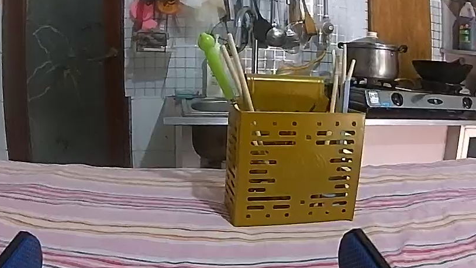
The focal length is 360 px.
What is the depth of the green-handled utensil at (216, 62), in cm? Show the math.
Physical size ≈ 8.1 cm
Edges: (202, 33), (233, 97)
Apparent size = √((233 - 202)² + (97 - 33)²) = 71 px
Distance = focal length · physical size / apparent size = 360 · 8.1 / 71 = 41.1 cm
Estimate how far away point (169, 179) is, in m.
0.532
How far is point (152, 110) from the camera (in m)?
1.690
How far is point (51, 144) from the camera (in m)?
1.738
